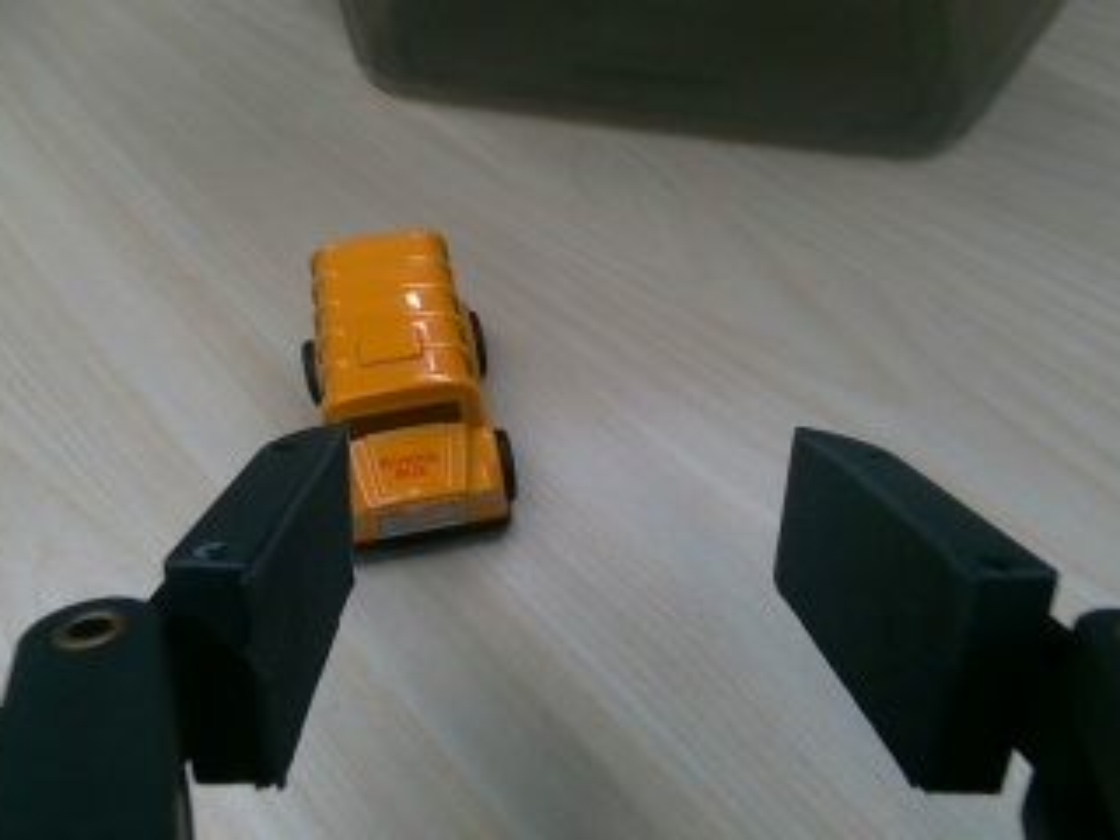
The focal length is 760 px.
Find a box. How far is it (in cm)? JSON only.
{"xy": [698, 61], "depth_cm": 21.9}
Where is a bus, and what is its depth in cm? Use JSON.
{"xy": [404, 386], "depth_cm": 14.3}
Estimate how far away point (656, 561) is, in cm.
16.1
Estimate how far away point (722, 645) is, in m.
0.151
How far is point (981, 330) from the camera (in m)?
0.192
